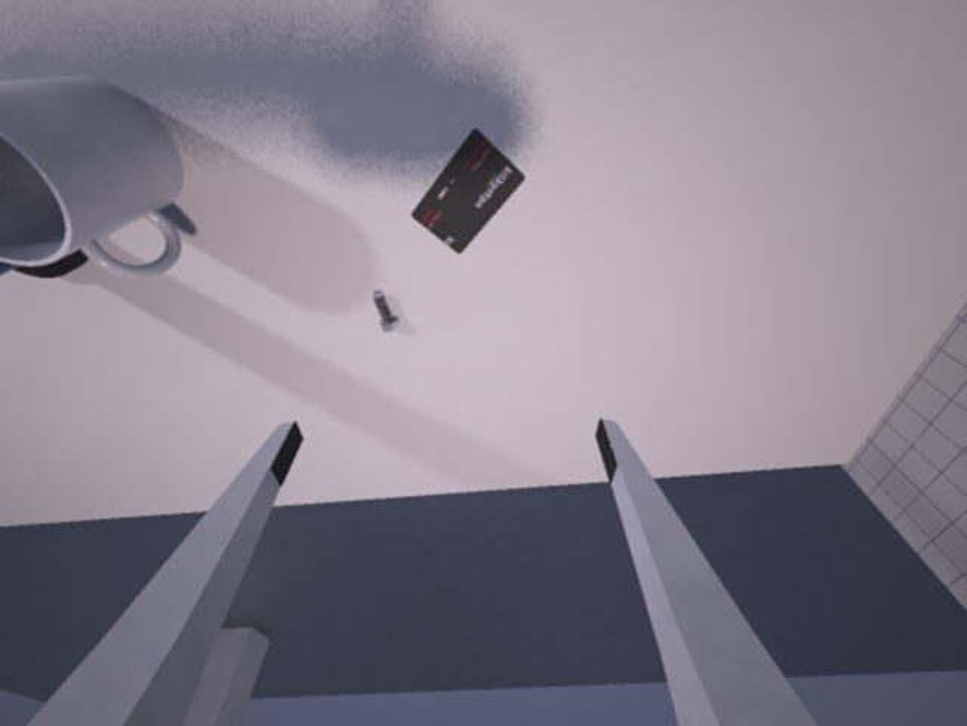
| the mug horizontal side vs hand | Left. |
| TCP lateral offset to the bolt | Left 8.2 centimeters. |
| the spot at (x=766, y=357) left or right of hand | Right. |
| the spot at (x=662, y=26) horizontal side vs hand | Right. |
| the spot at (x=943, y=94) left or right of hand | Right. |
